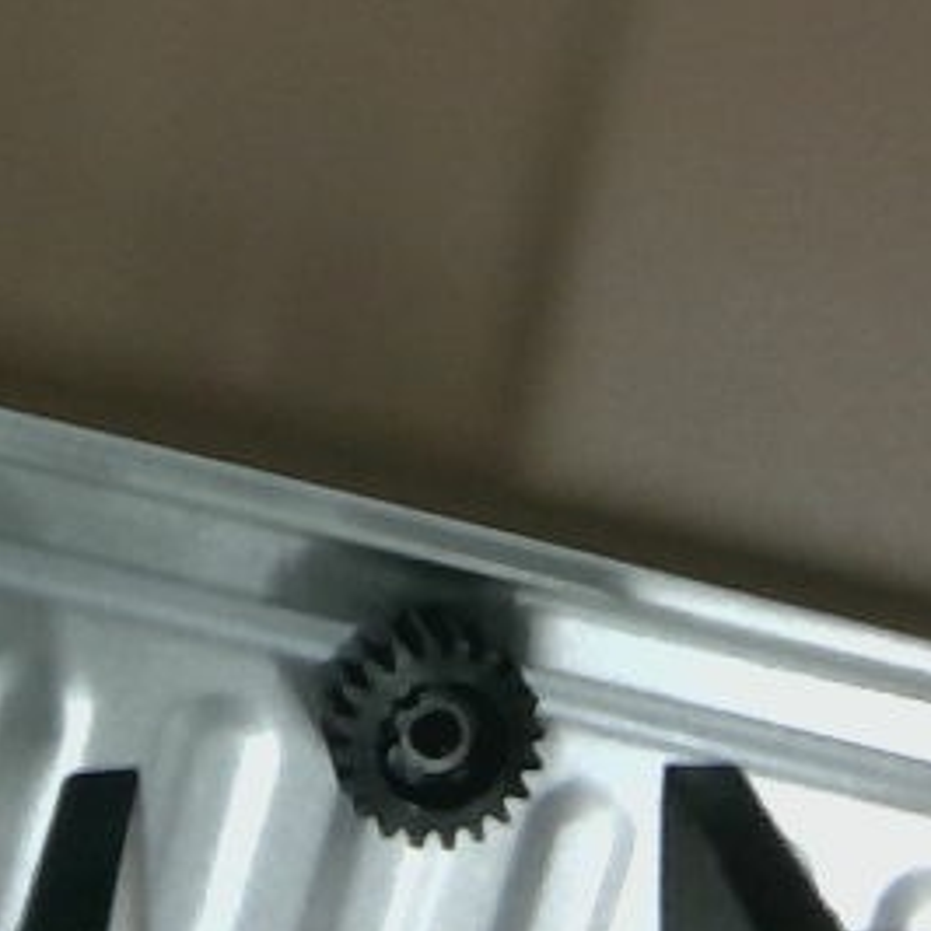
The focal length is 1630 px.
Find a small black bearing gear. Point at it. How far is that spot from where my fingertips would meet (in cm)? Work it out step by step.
Where the fingertips would meet: at (400, 859), depth ≈ 16.0 cm
Small black bearing gear: at (432, 726), depth ≈ 16.4 cm
Ahead = object depth - fingertip depth = 16.4 - 16.0 = 0.4 cm
Right of the fingertips ≈ 0.3 cm
Down from the fingertips ≈ -1.2 cm
Straight-line distance = sqrt(ahead^2 + right^2 + down^2) = sqrt(0.4^2 + 0.3^2 + (-1.2)^2) = 1.3 cm
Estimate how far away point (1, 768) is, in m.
0.172
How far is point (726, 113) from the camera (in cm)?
17.0
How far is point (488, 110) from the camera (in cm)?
16.9
